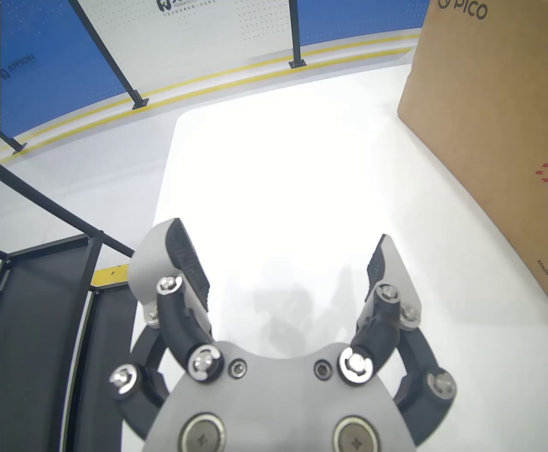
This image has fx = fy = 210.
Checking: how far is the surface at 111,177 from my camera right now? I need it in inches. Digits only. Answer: 53.6
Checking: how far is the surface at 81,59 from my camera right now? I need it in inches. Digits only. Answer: 54.9
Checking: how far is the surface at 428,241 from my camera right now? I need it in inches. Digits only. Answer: 7.7
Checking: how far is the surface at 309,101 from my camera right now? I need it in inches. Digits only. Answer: 14.0
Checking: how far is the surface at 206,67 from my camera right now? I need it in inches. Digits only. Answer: 65.7
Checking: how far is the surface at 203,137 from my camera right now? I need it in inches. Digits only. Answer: 13.4
